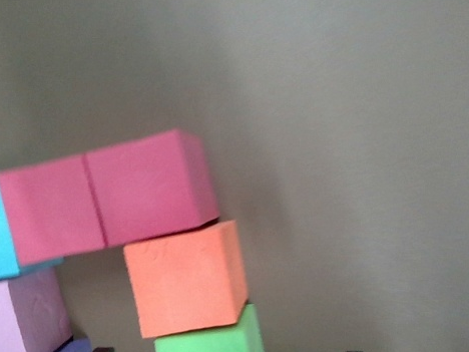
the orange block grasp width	76 mm
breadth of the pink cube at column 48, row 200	56 mm
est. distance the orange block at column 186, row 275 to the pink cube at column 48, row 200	97 mm
